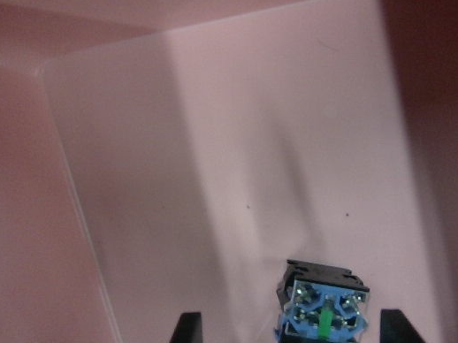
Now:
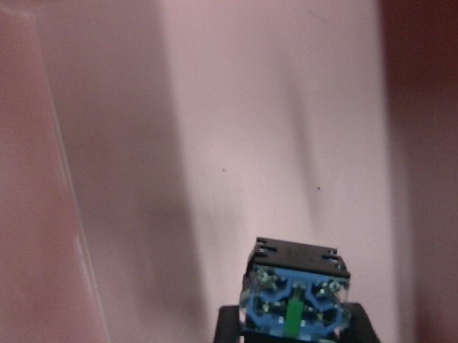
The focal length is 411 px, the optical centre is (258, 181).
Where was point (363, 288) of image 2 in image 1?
[403, 307]
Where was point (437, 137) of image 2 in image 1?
[456, 147]
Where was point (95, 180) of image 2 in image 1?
[119, 233]
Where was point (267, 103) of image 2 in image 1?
[286, 134]
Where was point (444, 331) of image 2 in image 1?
out of view
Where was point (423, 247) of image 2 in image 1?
[457, 258]
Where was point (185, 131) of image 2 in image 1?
[206, 171]
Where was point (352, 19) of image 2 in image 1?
[360, 43]
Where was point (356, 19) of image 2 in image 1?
[364, 41]
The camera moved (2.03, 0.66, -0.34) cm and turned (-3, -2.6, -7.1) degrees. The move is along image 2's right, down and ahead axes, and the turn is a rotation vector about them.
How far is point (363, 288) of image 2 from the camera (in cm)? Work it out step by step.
Same point in image 1: (403, 307)
Lens distortion: small
With the camera's turn undone = (403, 307) rotated by (3, 2.6, 7.1) degrees = (406, 304)
Parallax in x = 406 − 363 = 43 px
Pixels from centre = 406 − 258 = 148 px
Depth = (focal length × move right − pixels from centre × move ahead) ÷ parallax = (411 × 2.03 − 148 × (-0.34)) ÷ 43 = (834.33 − (-50.32)) ÷ 43 = 884.65 ÷ 43 = 20.6 cm
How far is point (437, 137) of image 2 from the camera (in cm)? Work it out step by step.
Same point in image 1: (456, 147)
Lens distortion: small
With the camera's turn undone = (456, 147) rotated by (3, 2.6, 7.1) degrees = (485, 151)
Parallax in x = 485 − 437 = 48 px
Pixels from centre = 485 − 258 = 227 px
Depth = (focal length × move right − pixels from centre × move ahead) ÷ parallax = (411 × 2.03 − 227 × (-0.34)) ÷ 48 = (834.33 − (-77.18)) ÷ 48 = 911.51 ÷ 48 = 19.0 cm
